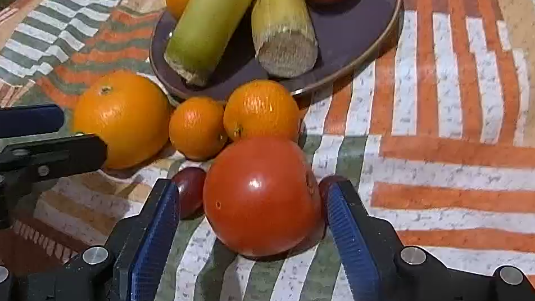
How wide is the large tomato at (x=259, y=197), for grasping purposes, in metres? around 0.045 m
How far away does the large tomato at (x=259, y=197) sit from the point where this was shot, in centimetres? around 12.4 cm
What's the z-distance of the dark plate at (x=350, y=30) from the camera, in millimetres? around 213 mm
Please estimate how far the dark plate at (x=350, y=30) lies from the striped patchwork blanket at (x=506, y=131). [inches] around 4.5 in
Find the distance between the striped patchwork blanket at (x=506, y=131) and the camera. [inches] around 5.7 in
